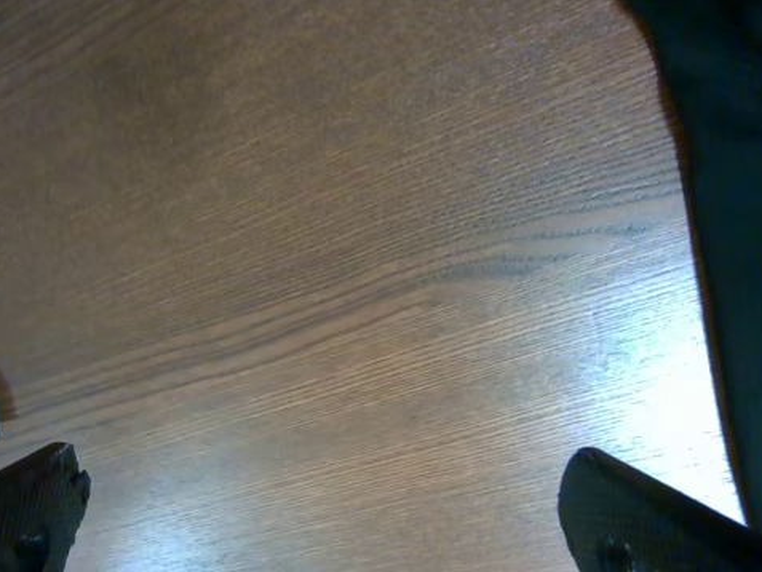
To line the gripper up with the black garment located at (746,47), it should move 0.16 m to the right and 0.07 m up.
